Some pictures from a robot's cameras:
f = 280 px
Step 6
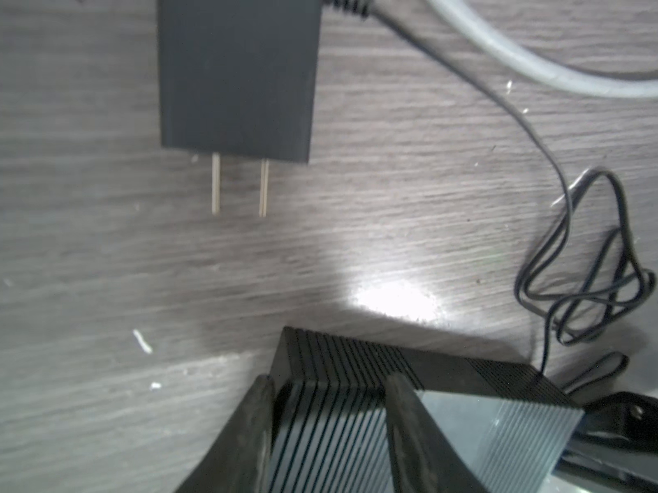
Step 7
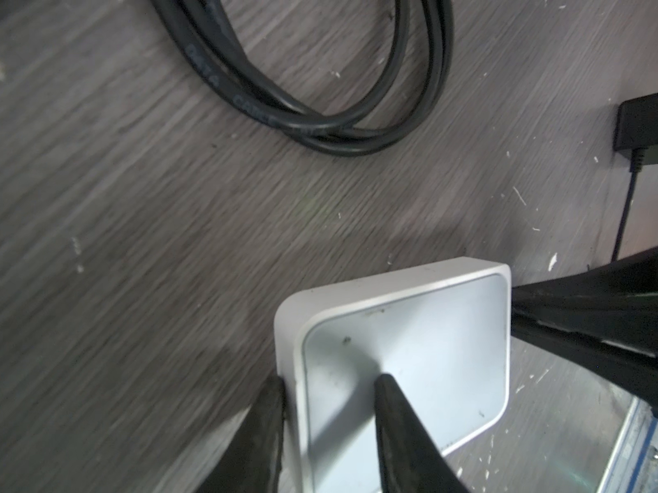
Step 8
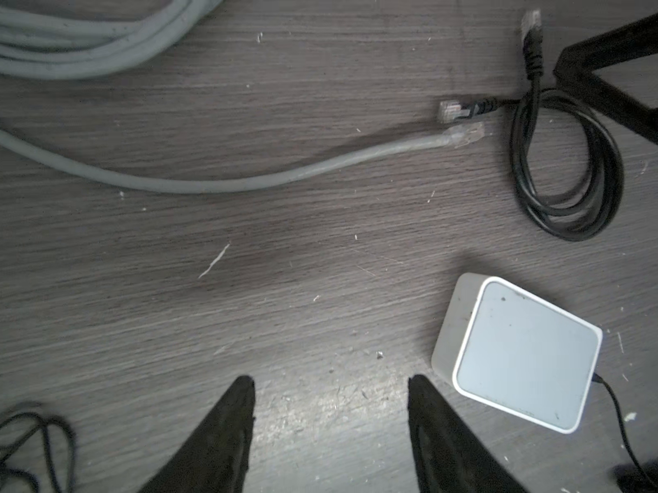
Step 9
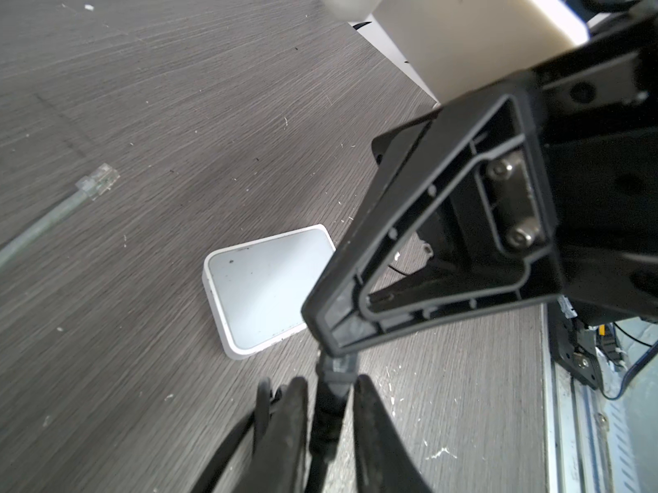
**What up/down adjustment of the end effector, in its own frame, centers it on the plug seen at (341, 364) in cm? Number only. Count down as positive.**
-2.1

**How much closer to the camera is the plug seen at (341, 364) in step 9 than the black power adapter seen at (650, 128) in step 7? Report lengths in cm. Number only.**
11.2

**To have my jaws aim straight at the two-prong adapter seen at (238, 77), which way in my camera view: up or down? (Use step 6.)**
up

